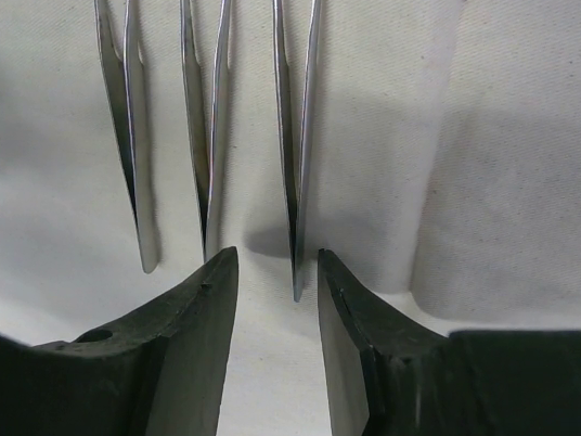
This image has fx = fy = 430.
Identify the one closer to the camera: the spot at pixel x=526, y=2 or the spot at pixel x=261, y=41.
spot at pixel x=526, y=2
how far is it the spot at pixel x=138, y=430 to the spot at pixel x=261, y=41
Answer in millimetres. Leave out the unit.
95
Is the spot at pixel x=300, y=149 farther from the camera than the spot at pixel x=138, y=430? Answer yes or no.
Yes.
